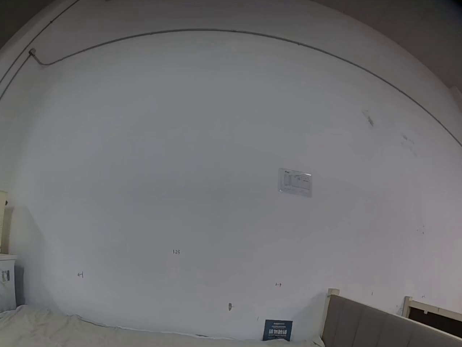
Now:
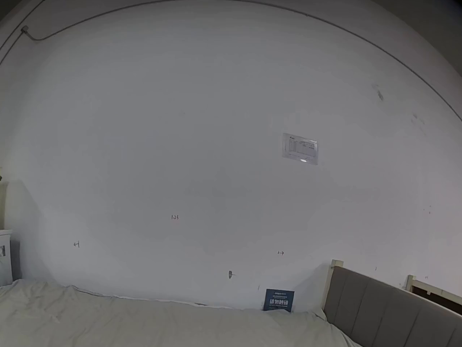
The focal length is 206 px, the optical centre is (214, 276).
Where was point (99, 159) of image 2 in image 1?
[103, 193]
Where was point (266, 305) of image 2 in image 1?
[266, 335]
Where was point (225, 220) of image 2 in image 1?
[224, 254]
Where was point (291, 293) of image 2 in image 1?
[290, 322]
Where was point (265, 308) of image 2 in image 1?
[265, 338]
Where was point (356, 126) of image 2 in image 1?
[348, 156]
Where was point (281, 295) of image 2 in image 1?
[280, 325]
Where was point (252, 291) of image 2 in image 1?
[251, 323]
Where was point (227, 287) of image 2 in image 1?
[227, 318]
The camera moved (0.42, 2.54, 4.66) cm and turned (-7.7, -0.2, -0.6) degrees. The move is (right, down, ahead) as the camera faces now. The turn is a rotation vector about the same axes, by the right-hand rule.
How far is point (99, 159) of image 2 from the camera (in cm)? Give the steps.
Match in image 1: (103, 193)
Lens distortion: too large to triangulate
Depth ≈ 101.5 cm
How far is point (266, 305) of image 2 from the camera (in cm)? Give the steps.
Match in image 1: (266, 335)
Lens distortion: small
Corrected for the turn = (266, 335) rotated by (7.7, 0.2, 0.6) degrees = (265, 307)
Disparity in y = 307 - 305 = 2 px, too small to triangulate
Depth ≈ 120.7 cm
